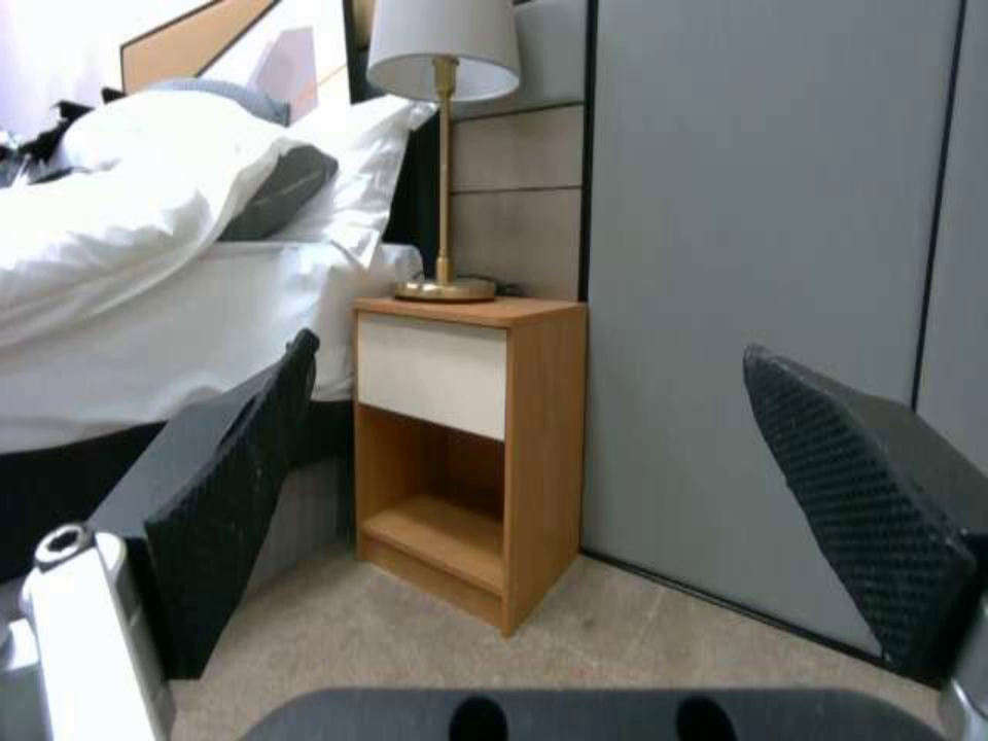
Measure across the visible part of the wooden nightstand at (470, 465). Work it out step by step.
Actual size ≈ 47.0 cm
Edges: (356, 463), (582, 468)
Size in the image = sqrt((582 - 356)^2 + (468 - 463)^2) = 226 px
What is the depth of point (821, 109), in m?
0.777
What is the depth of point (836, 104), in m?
0.766
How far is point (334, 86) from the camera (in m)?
1.224
